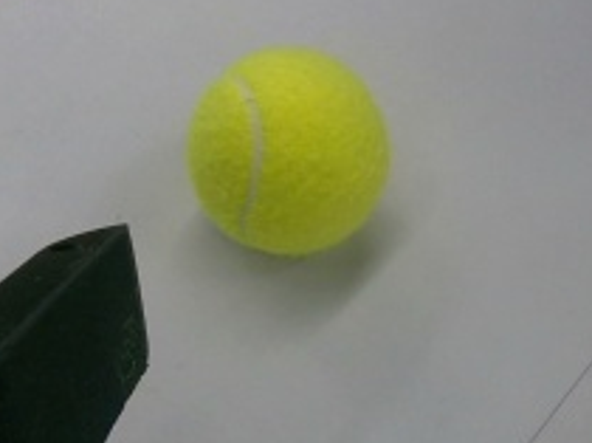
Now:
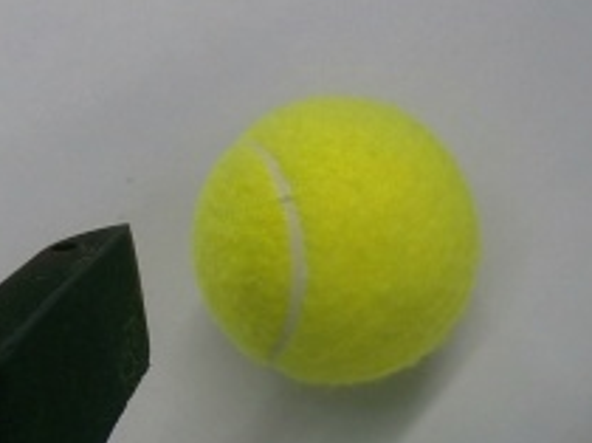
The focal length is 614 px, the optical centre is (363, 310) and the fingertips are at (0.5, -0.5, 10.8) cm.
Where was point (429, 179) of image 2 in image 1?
[360, 106]
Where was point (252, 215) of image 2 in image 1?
[228, 113]
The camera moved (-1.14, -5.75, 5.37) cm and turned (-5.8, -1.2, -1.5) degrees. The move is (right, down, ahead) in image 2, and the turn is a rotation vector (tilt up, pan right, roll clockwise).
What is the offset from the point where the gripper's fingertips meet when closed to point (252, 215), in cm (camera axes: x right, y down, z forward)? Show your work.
In image 1: (228, 113)
Lens distortion: small
Corrected for the turn = (228, 113) rotated by (5.8, 1.2, 1.5) degrees = (243, 39)
Disparity in y = 39 - 215 = -176 px
Pixels from centre = 39 - 310 = -271 px
Depth = (focal length * move down - pixels from centre * move ahead) / disparity = (614 * (-5.75) - (-271) * 5.37) / (-176) = (-3530.5 - (-1455.27)) / (-176) = -2075.23 / (-176) = 11.8 cm
Right of the camera = (x - centre x) * depth / focal length = (252 - 363) * 11.8 / 614 = -2.1 cm
Down from the camera = (y - centre y) * depth / focal length = (215 - 310) * 11.8 / 614 = -1.8 cm
From the fingertips = (right, down, depth) - fingertips = (-2.1, -1.8, 11.8) - (0.5, -0.5, 10.8) = (-2.6, -1.3, 1.0) cm
Between the fingers? maybe
